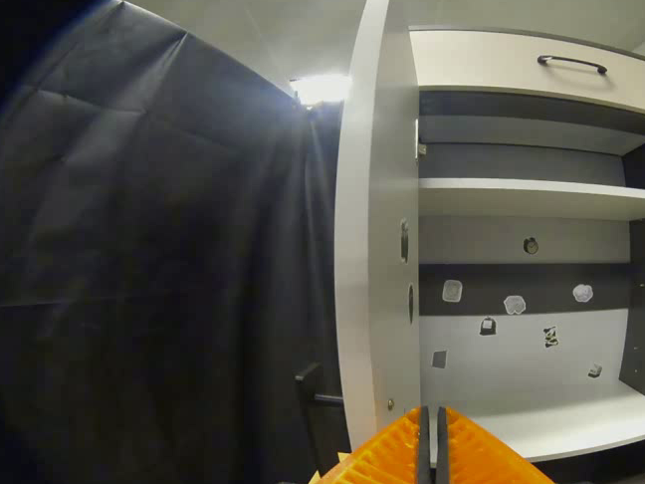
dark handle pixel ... (571, 62)
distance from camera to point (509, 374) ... 0.519 m.
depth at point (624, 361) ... 0.398 m.
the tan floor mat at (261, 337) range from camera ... Tan floor mat not visible.
